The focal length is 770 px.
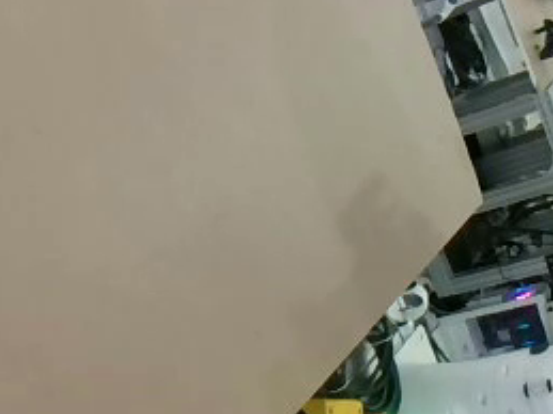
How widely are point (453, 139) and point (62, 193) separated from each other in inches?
26.73

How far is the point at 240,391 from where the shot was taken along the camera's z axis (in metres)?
0.552

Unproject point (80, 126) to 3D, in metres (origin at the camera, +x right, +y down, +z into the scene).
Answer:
(-0.127, -0.052, 0.489)

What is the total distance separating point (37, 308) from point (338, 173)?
390 mm

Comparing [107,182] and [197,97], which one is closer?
[107,182]

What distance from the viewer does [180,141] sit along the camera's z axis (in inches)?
22.35

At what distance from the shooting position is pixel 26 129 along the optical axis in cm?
45.3

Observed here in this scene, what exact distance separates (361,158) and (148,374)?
392mm

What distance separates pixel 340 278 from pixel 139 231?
24.8cm

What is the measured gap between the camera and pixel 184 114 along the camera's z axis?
579 mm

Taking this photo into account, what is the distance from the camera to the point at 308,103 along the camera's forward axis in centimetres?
73.3

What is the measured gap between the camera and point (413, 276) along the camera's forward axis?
2.707 ft

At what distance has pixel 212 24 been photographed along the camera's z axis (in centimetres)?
63.6

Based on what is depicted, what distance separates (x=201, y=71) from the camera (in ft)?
1.997

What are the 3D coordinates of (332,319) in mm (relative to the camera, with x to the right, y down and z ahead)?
(49, 98, 677)

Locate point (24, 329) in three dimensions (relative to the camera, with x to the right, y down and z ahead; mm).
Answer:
(-142, 67, 417)

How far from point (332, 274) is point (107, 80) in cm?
28.3

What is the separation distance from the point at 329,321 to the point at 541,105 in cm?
186.1

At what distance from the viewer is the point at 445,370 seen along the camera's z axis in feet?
3.100

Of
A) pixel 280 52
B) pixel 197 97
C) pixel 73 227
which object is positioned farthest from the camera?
pixel 280 52

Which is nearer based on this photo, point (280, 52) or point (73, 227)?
point (73, 227)

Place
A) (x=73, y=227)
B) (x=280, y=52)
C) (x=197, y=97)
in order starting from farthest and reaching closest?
(x=280, y=52) → (x=197, y=97) → (x=73, y=227)

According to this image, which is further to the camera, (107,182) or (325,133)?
(325,133)
